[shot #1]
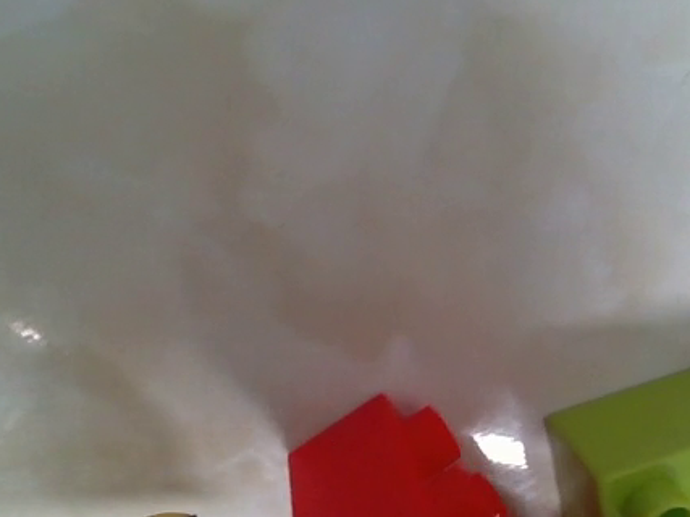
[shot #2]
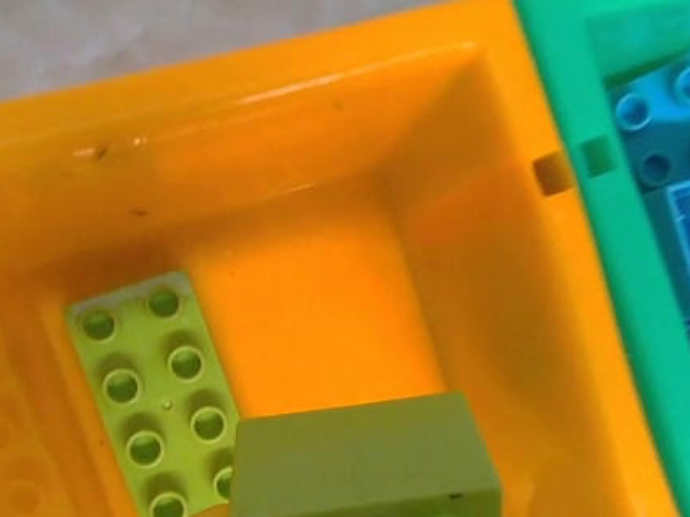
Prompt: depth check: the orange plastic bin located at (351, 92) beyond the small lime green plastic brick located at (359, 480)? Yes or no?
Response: yes

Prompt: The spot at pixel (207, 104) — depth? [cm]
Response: 10.5 cm

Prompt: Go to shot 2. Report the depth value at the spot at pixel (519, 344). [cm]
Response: 13.4 cm

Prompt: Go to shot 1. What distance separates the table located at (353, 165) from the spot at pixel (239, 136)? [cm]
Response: 1.6 cm

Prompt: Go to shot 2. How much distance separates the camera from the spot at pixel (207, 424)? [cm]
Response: 16.2 cm

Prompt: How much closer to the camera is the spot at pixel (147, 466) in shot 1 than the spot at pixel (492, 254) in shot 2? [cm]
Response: 3.5 cm

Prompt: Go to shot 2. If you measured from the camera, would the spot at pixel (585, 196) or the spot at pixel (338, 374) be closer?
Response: the spot at pixel (585, 196)

